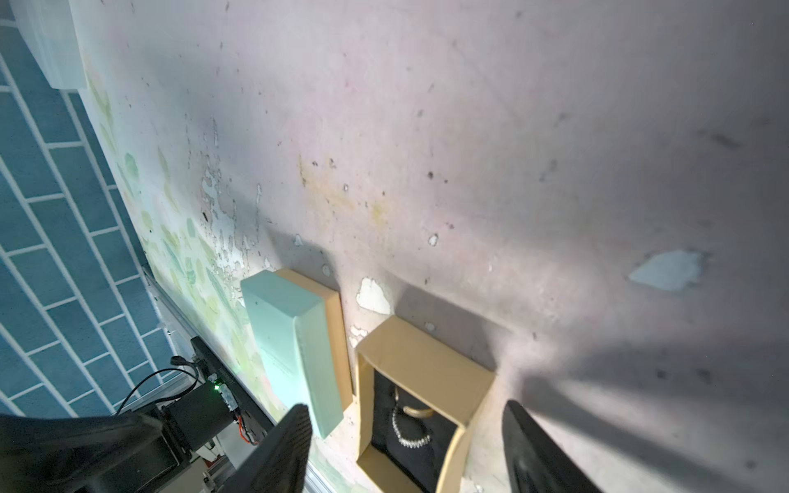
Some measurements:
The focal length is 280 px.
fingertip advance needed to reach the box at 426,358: 0.015 m.
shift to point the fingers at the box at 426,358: Right: 0.010 m, up: 0.008 m.
